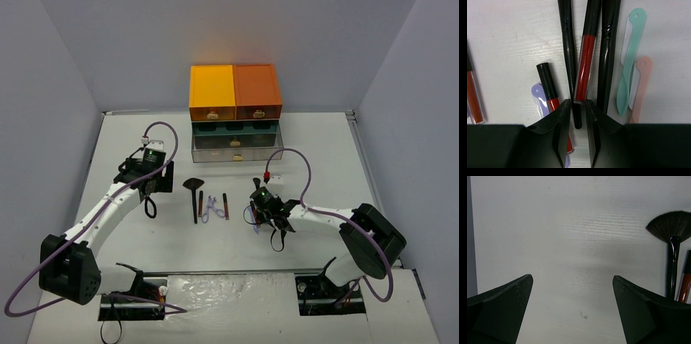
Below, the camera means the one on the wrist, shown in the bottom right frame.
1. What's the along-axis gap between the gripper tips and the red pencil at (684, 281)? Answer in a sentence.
The gripper's remaining advance to be level with the red pencil at (684, 281) is 3.6 centimetres.
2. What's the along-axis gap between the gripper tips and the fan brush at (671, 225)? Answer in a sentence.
The gripper's remaining advance to be level with the fan brush at (671, 225) is 10.0 centimetres.
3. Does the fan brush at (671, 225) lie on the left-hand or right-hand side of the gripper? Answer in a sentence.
The fan brush at (671, 225) lies to the gripper's right.
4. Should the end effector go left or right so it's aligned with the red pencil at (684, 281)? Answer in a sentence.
To center on the red pencil at (684, 281), the arm must translate right.
